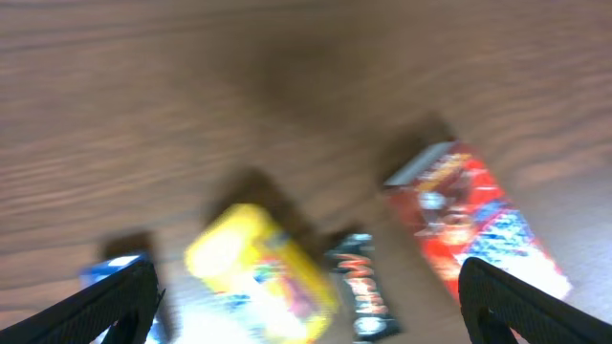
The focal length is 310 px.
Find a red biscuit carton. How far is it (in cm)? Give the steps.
Position in the image: (464, 221)
Opposite edges: (432, 267), (515, 208)
Size in the image = sqrt((515 - 432)**2 + (267 - 208)**2) = 102 px
Actual size ~ 7.5 cm
Distance = focal length * actual size / size in the image = 310 * 7.5 / 102 = 22.8 cm
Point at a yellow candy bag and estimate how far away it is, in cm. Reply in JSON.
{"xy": [245, 257], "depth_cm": 18.9}
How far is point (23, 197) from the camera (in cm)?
22.3
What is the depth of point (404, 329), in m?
0.254
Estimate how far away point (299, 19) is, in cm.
25.5
